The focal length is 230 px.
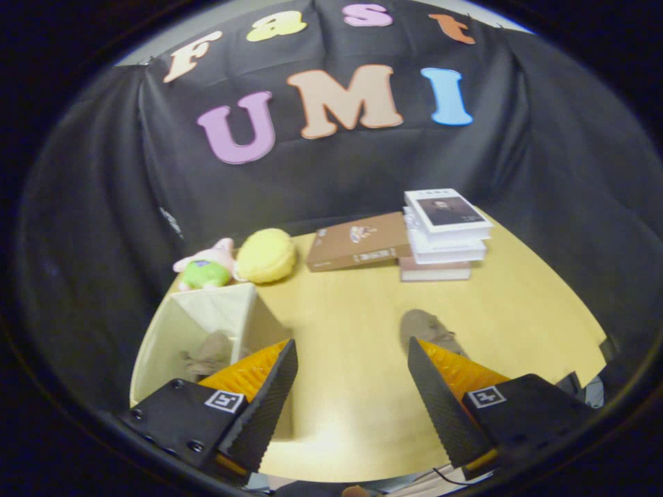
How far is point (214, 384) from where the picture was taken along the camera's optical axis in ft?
0.255

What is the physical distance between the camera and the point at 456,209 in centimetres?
54.4

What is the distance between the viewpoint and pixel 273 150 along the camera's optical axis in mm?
759

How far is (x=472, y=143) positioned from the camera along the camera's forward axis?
27.24 inches

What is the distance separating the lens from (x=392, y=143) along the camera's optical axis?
74.3cm

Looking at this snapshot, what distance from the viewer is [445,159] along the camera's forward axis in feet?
2.480

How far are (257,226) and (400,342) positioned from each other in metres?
0.782

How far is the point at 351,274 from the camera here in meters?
0.567

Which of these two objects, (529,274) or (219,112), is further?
(219,112)

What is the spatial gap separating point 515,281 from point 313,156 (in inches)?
31.31

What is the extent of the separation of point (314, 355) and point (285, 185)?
706 millimetres

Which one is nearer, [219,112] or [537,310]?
[537,310]

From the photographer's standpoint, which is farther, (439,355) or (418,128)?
(418,128)

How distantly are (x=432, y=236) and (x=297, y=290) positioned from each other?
35.5cm

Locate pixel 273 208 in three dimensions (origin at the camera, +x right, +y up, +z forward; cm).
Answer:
(-23.9, 19.1, 90.0)

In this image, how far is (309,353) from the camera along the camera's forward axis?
1.266 feet

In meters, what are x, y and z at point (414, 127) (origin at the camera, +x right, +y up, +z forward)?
(0.293, 0.528, 0.694)

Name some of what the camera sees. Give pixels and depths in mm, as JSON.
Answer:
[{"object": "wooden table", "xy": [356, 324], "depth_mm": 431}, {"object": "cream fabric storage box", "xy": [184, 324], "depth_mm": 356}, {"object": "brown book", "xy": [360, 241], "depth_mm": 586}, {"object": "yellow plush", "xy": [265, 255], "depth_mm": 552}]
